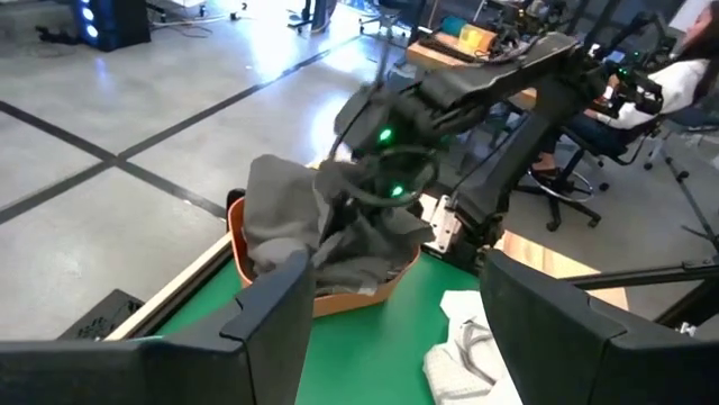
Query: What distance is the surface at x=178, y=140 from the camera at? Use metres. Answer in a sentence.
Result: As far as I can tell, the surface at x=178, y=140 is 2.18 m from the camera.
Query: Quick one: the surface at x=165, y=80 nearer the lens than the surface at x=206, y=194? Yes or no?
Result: no
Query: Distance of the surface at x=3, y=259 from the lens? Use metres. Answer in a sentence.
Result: The z-distance from the camera to the surface at x=3, y=259 is 1.40 m.
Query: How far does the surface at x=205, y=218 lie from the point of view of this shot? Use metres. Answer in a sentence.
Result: The distance from the camera to the surface at x=205, y=218 is 1.77 m.
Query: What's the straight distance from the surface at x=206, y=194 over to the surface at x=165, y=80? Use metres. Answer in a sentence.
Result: The segment joining the surface at x=206, y=194 and the surface at x=165, y=80 has a length of 1.31 m.
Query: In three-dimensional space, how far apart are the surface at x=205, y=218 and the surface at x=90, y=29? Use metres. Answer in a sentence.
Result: The real-world distance between the surface at x=205, y=218 and the surface at x=90, y=29 is approximately 2.12 m.
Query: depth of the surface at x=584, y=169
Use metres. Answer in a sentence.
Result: The distance between the camera and the surface at x=584, y=169 comes out to 2.99 m.
